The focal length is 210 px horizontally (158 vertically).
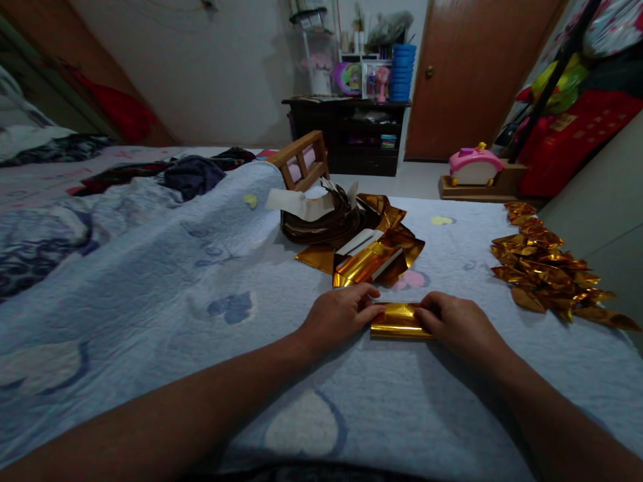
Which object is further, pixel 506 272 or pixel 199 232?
pixel 199 232

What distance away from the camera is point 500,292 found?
29.2 cm

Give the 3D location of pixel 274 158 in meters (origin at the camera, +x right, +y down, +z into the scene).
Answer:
(-0.135, -0.340, 0.689)

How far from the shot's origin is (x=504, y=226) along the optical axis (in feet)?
1.36

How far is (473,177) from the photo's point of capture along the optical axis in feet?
2.88

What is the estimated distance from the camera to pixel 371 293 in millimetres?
298

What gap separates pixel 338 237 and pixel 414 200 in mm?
294

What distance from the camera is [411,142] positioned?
1.98 m

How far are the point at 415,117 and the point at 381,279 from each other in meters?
2.29

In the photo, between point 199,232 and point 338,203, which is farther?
point 199,232

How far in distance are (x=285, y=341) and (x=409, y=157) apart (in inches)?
100.70

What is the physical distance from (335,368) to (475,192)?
1.18m

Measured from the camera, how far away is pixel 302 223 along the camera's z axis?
43.1 cm

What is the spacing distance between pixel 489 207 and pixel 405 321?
46.3 centimetres

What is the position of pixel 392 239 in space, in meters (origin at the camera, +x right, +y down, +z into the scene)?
(0.149, -0.005, 0.414)

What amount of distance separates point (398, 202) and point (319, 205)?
0.810 feet

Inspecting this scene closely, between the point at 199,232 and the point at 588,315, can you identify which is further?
the point at 199,232

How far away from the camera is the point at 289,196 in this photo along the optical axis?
1.437 feet

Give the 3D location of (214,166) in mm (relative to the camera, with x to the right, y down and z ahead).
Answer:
(-267, -259, 619)

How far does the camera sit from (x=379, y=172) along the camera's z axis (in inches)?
71.43

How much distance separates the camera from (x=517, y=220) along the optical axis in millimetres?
406
